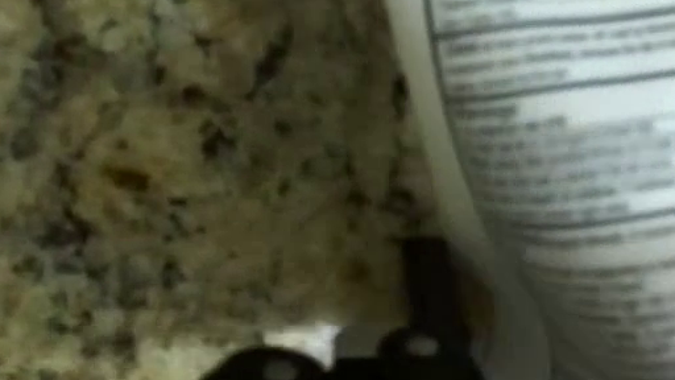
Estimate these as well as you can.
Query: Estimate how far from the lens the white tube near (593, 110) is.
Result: roughly 125 mm
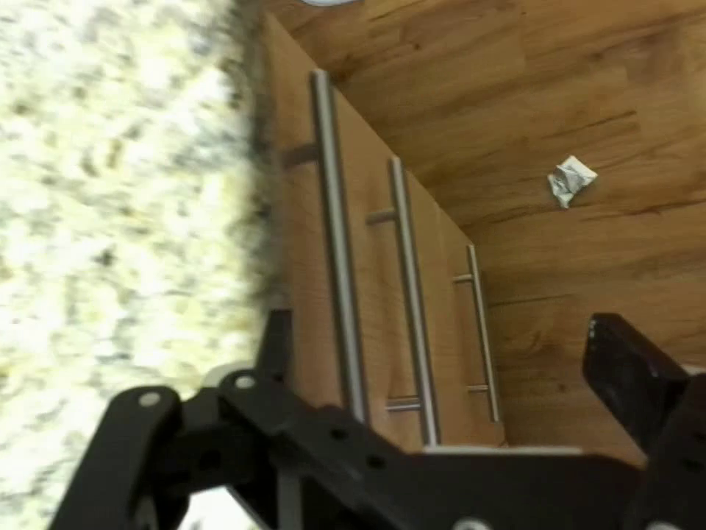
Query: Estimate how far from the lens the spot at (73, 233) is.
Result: roughly 193 mm
